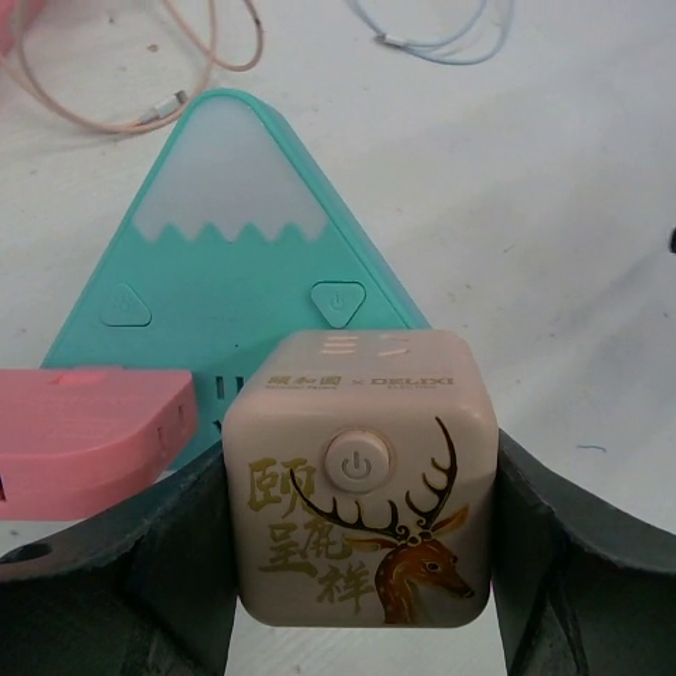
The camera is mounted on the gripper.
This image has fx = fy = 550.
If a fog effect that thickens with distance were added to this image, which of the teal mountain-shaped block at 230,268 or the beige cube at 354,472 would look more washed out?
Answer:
the teal mountain-shaped block
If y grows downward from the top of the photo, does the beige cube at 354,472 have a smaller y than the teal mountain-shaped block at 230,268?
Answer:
no
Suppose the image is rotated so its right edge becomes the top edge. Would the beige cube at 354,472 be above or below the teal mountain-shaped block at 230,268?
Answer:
above
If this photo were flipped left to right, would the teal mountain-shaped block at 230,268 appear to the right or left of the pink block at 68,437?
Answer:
left
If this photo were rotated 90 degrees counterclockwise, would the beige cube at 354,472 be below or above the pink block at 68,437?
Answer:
above
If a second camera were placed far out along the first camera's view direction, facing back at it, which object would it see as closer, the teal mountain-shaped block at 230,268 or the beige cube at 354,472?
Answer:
the teal mountain-shaped block
